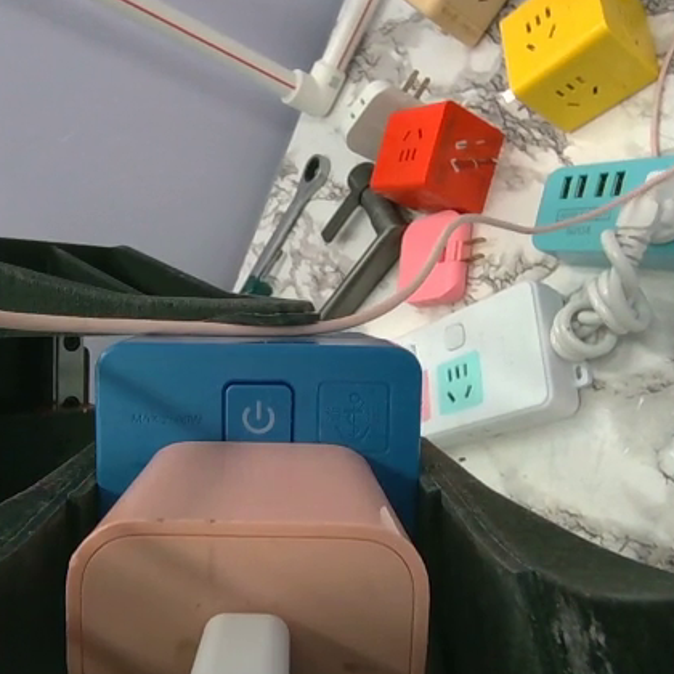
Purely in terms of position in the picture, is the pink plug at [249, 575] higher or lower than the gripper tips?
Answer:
lower
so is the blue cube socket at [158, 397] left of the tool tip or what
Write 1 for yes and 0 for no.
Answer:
1
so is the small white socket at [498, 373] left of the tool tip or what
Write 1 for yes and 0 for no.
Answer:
0
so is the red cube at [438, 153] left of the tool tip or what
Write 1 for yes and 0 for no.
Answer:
0
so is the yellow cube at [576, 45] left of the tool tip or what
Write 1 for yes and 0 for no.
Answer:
0
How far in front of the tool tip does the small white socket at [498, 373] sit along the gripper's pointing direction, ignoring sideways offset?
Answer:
152 millimeters
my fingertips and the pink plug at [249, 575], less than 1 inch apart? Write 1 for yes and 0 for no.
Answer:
0
